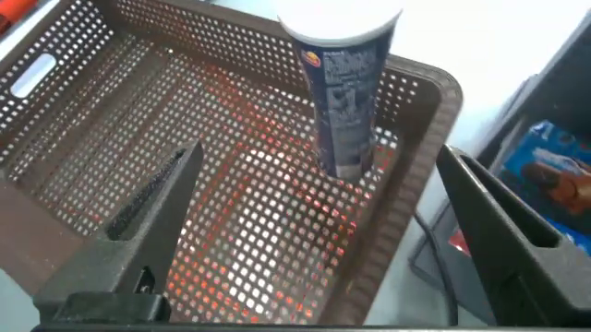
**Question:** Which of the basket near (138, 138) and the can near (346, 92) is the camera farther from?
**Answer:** the basket

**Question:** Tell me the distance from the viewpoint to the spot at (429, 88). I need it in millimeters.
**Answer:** 272 millimeters

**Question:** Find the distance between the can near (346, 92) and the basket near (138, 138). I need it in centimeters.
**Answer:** 32.4 centimeters

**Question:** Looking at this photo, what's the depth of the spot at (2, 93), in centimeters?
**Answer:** 39.3 centimeters

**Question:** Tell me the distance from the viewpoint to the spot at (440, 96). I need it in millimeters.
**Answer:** 263 millimeters

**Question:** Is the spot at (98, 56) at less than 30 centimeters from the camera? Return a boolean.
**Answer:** false

